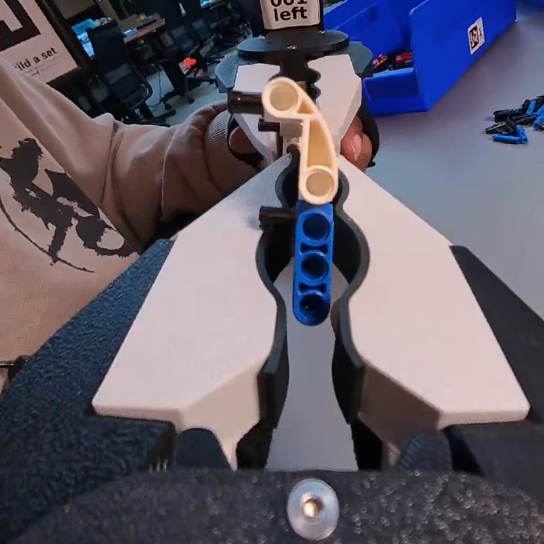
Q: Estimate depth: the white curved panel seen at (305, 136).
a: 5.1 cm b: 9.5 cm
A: b
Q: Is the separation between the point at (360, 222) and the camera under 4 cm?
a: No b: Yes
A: a
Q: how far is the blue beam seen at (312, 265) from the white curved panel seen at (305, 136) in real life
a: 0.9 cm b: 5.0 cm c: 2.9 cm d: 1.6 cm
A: c
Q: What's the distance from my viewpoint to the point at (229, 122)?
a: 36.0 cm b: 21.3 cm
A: a
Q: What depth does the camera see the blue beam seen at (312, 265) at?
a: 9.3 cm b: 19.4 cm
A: a
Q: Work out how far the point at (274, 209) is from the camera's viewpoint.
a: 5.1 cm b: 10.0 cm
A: b
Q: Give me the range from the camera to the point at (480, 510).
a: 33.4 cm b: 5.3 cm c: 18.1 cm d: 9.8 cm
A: b
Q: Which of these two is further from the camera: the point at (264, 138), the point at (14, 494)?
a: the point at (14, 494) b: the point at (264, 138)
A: b
